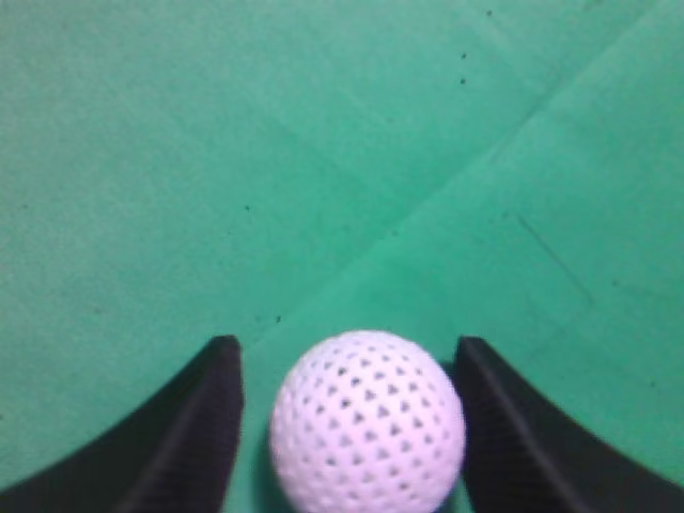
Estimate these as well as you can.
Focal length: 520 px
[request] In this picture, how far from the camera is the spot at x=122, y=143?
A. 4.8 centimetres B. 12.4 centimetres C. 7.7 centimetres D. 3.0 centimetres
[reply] B
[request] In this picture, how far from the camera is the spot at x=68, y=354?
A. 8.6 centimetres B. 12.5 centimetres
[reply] B
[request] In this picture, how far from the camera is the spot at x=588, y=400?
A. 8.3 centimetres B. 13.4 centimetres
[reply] B
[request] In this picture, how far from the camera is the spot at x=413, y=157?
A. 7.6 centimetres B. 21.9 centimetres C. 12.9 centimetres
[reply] C
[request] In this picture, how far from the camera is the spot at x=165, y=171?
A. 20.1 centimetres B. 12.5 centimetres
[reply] B
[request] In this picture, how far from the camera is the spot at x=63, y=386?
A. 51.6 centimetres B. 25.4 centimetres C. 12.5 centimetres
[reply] C
